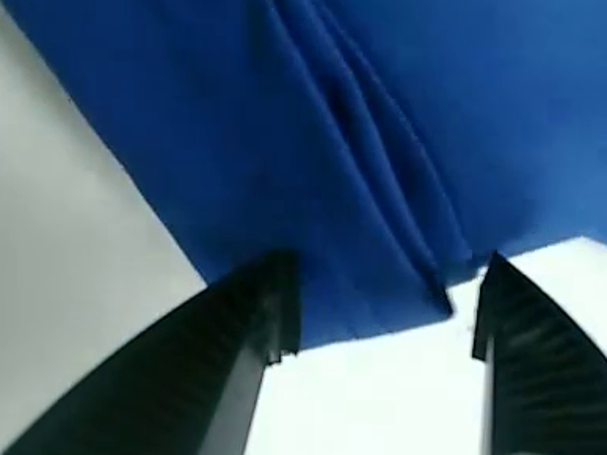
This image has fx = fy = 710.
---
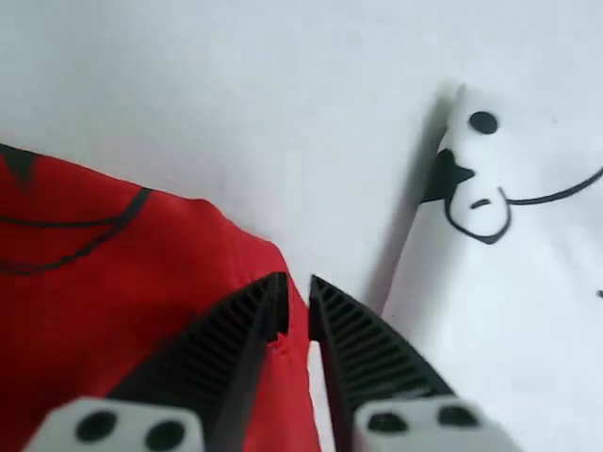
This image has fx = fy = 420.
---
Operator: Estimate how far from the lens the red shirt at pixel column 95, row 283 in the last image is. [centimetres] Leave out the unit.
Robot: 13.9
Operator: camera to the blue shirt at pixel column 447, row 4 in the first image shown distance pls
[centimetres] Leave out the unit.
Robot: 12.9
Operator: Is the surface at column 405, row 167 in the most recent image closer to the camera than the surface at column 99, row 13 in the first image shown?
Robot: Nope.
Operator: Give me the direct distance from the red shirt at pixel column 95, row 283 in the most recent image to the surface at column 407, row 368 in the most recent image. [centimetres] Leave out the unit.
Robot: 10.3
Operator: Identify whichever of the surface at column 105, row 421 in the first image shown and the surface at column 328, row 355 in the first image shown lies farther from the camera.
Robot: surface at column 328, row 355 in the first image shown
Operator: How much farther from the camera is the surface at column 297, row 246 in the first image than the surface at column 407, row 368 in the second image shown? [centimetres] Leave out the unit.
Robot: 5.0
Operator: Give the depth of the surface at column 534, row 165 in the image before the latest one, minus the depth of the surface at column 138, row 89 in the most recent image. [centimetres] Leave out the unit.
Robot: -3.1
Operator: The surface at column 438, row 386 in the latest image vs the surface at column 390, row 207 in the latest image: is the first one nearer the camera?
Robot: Yep.
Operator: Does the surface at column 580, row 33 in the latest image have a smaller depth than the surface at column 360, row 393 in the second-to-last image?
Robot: Nope.
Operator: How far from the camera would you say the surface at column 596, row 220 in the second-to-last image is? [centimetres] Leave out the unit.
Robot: 14.0
